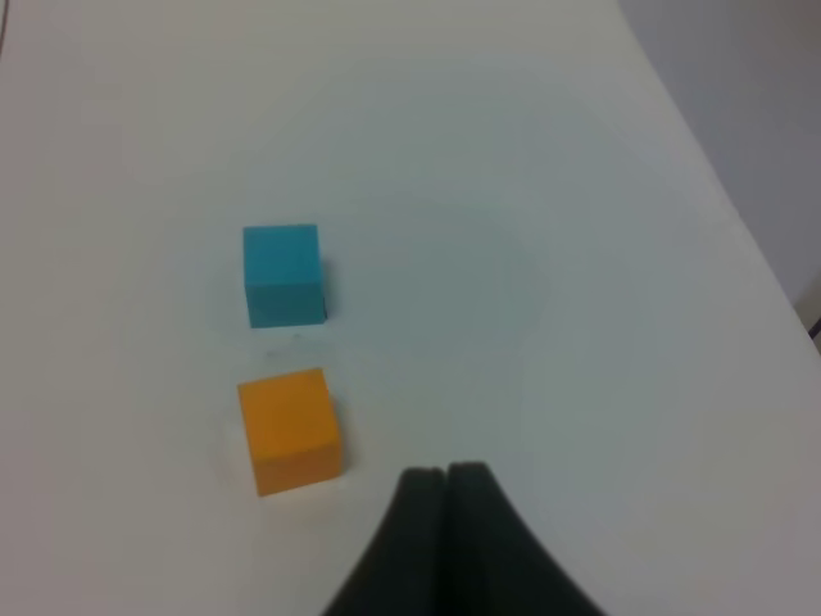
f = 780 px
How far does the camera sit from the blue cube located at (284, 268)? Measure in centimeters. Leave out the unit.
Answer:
41.4
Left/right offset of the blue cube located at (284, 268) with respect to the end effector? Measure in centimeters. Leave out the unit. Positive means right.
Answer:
-6.2
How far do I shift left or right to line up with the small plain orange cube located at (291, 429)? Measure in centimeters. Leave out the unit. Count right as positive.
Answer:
-5.1
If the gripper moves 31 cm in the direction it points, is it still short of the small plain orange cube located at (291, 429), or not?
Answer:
No
